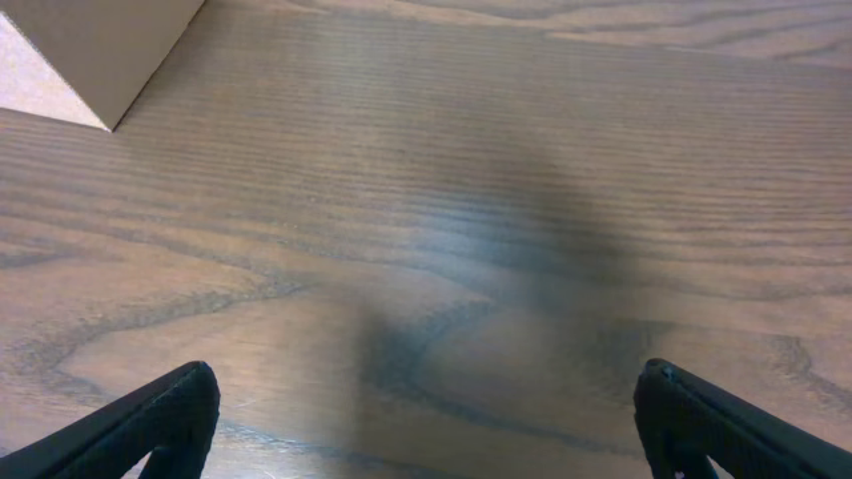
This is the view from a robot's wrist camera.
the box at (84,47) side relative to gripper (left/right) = Left
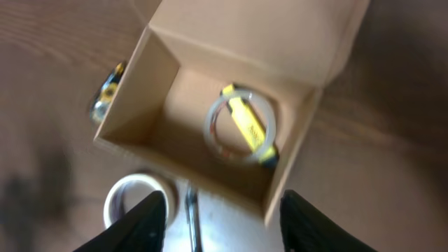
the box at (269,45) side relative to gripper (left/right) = Right
